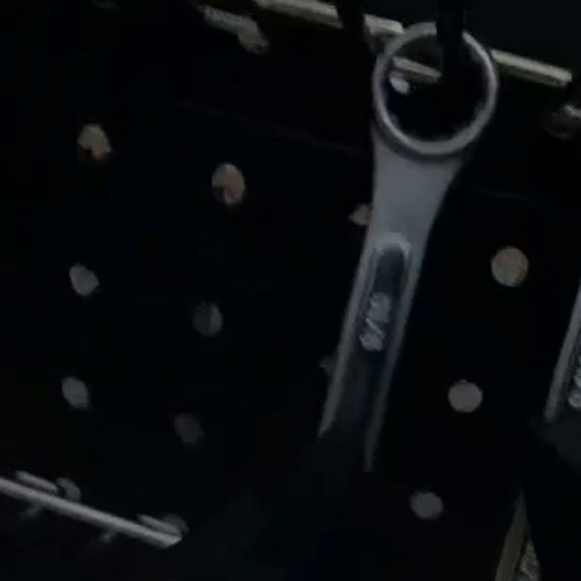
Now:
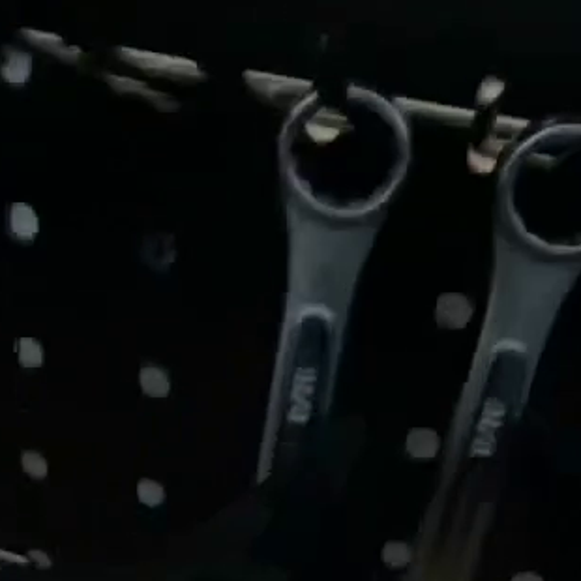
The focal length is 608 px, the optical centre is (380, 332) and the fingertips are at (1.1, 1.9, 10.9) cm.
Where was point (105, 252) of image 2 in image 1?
[174, 184]
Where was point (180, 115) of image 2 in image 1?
[269, 53]
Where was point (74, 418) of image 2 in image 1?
[120, 350]
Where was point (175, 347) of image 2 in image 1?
[230, 288]
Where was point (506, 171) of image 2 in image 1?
out of view
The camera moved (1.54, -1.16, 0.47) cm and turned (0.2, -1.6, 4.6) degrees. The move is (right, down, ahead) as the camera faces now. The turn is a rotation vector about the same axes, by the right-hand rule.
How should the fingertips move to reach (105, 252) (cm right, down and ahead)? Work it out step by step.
Match in image 1: (174, 184)
Lens distortion: small
Without the rotation = (174, 184) rotated by (-0.2, 1.6, -4.6) degrees = (182, 204)
Shift in x = 182 − 105 = 77 px
Pixels from centre = 182 − 380 = -198 px
Depth = (focal length × move right − pixels from centre × move ahead) / shift = (608 × 1.54 − (-198) × 0.47) / 77 = (936.32 − (-93.06)) / 77 = 1029.38 / 77 = 13.4 cm
Right of the camera = (x − centre x) × depth / focal length = (105 − 380) × 13.4 / 608 = -6.1 cm
Down from the camera = (y − centre y) × depth / focal length = (252 − 332) × 13.4 / 608 = -1.8 cm
Offset = (right, down, depth) − fingertips = (-6.1, -1.8, 13.4) − (1.1, 1.9, 10.9) = (-7.2, -3.7, 2.5) cm
Would the fingertips close on that exact spot? no
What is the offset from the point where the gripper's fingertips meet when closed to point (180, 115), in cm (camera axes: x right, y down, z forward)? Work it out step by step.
Match in image 1: (269, 53)
Lens distortion: small
Without the rotation = (269, 53) rotated by (-0.2, 1.6, -4.6) degrees = (265, 66)
Shift in x = 265 − 180 = 85 px
Pixels from centre = 265 − 380 = -115 px
Depth = (focal length × move right − pixels from centre × move ahead) / shift = (608 × 1.54 − (-115) × 0.47) / 85 = (936.32 − (-54.05)) / 85 = 990.37 / 85 = 11.7 cm
Right of the camera = (x − centre x) × depth / focal length = (180 − 380) × 11.7 / 608 = -3.8 cm
Down from the camera = (y − centre y) × depth / focal length = (115 − 332) × 11.7 / 608 = -4.2 cm
Offset = (right, down, depth) − fingertips = (-3.8, -4.2, 11.7) − (1.1, 1.9, 10.9) = (-4.9, -6.1, 0.8) cm
Would the fingertips close on that exact spot? no
